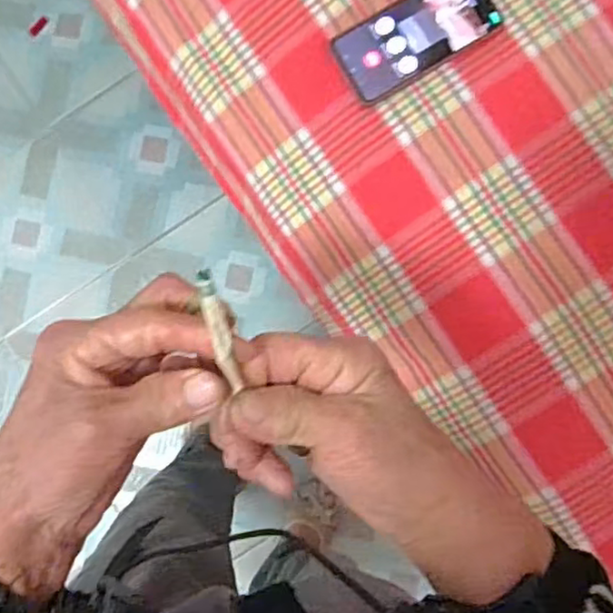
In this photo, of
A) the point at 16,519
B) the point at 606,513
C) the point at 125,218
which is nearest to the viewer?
the point at 16,519

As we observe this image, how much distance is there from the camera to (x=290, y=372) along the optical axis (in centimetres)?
30.7

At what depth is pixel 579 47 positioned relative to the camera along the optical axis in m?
0.718

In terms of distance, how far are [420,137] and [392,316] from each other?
0.181 m

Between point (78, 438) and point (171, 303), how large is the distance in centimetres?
8.0

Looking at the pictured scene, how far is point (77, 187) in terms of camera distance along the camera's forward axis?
4.327 feet

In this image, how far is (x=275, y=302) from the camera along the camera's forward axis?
1.331m

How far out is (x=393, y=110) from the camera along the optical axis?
69.6cm

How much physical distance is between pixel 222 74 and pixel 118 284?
694mm

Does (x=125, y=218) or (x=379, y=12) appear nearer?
(x=379, y=12)

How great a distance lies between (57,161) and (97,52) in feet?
0.769

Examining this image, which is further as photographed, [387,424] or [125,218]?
[125,218]

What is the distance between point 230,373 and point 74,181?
3.784 feet

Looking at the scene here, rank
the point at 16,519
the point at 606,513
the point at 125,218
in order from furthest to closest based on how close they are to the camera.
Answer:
the point at 125,218 > the point at 606,513 > the point at 16,519

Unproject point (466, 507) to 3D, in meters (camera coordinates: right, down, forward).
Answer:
(0.070, 0.090, 0.298)

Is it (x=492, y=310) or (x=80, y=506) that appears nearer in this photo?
(x=80, y=506)

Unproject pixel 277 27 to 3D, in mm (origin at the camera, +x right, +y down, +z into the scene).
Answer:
(-33, -283, 701)

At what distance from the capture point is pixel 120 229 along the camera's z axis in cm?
131.2

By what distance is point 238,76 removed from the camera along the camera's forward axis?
71.1 centimetres

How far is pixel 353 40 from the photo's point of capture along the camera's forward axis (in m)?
0.692

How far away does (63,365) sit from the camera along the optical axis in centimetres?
27.9

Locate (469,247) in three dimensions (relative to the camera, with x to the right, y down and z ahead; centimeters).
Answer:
(16.0, -5.7, 68.7)

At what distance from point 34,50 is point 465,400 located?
1160mm
